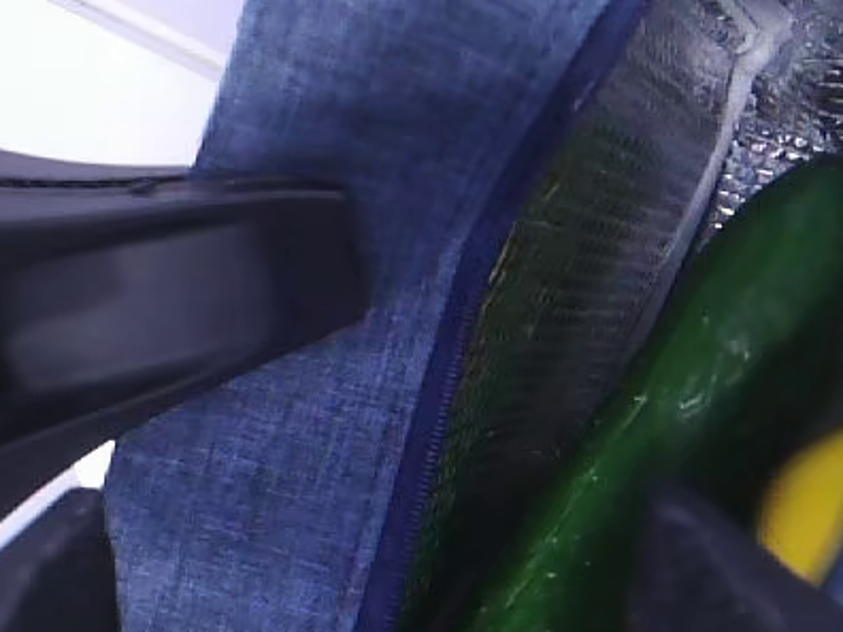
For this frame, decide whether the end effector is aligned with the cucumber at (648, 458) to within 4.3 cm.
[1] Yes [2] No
2
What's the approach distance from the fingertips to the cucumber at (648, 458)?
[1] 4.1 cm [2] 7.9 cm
2
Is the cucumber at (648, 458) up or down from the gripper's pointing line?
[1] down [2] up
1
